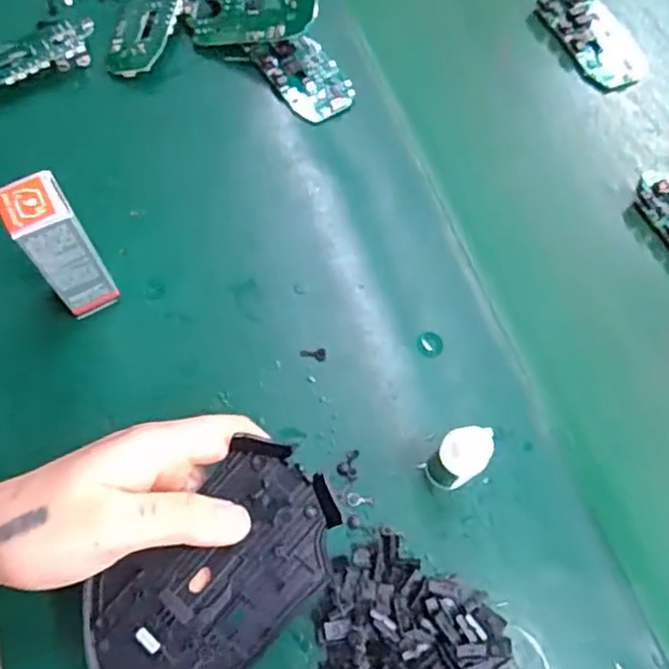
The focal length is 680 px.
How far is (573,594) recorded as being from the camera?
0.344m

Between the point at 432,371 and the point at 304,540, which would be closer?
the point at 304,540

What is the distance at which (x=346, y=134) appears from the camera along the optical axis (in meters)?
0.445

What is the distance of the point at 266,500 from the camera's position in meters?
0.294

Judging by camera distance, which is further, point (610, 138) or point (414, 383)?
point (610, 138)

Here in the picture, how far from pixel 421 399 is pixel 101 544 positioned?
18.6 centimetres

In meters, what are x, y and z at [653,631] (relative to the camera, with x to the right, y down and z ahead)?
(0.155, 0.145, 0.343)

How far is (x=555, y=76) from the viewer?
49.2cm

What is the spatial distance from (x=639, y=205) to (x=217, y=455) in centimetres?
31.4

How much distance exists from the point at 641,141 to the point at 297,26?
0.793 ft

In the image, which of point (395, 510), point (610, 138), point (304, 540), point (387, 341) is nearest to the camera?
point (304, 540)

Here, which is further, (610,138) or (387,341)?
(610,138)

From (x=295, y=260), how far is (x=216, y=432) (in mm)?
144

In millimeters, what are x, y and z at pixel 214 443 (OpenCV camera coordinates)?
(-52, 46, 290)

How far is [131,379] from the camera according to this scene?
1.259 feet

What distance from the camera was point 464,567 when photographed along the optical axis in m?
0.340

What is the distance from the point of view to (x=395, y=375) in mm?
377

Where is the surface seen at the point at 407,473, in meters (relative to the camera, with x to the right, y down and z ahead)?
(0.037, 0.072, 0.358)

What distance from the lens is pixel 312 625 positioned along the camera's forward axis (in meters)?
0.324

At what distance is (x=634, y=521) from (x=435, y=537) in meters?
0.108

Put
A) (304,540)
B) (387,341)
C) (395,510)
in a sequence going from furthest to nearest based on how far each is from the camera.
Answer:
(387,341)
(395,510)
(304,540)

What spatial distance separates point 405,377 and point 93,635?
199mm

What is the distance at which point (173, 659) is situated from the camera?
271mm
